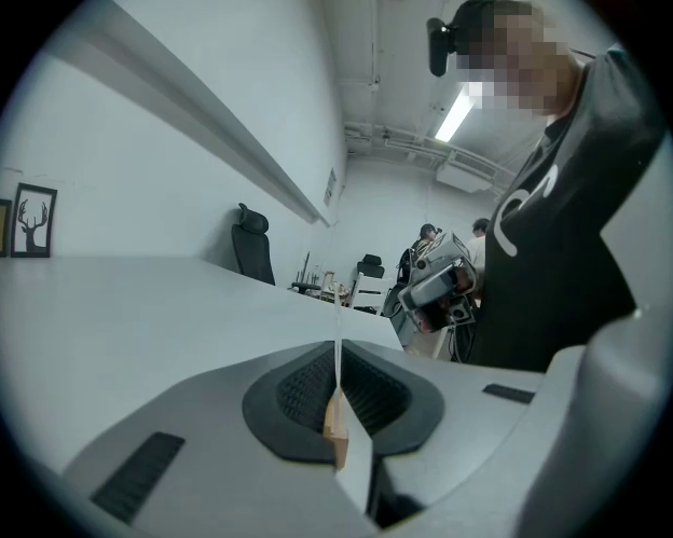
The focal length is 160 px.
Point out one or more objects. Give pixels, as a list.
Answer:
- card (338, 355)
- wooden holder (335, 427)

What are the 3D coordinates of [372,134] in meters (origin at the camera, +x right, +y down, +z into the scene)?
(0.570, -2.137, 2.094)

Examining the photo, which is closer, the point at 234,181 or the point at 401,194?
the point at 234,181

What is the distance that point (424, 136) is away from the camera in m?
1.830

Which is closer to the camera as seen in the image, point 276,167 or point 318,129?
point 276,167

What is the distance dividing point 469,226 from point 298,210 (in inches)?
125.94

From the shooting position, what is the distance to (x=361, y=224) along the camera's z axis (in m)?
2.873

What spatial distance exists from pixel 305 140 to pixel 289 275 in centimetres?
147.9

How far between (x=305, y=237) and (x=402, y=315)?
5.362 ft

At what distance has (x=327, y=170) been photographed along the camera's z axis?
193.8 cm

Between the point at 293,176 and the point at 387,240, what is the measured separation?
2.081 m

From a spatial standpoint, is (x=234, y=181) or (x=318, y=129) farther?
(x=318, y=129)

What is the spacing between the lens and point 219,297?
1.277 feet

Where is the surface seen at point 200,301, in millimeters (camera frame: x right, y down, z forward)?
(-334, 81, 327)

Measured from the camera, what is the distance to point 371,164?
280.1 cm

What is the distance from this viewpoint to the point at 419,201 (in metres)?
2.735

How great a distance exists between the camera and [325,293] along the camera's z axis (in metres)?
2.212

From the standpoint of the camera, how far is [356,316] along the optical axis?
0.525m
